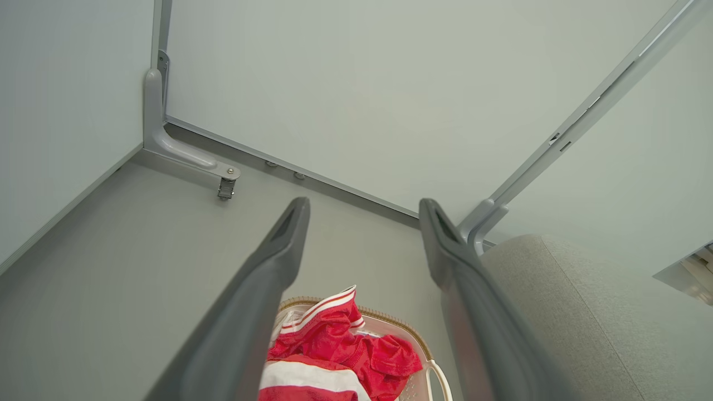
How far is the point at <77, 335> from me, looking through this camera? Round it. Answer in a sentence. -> Its depth is about 38 centimeters.
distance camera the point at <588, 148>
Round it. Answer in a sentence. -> I'd say 76 centimeters.
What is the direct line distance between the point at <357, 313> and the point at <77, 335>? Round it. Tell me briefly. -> Just about 43 centimeters.
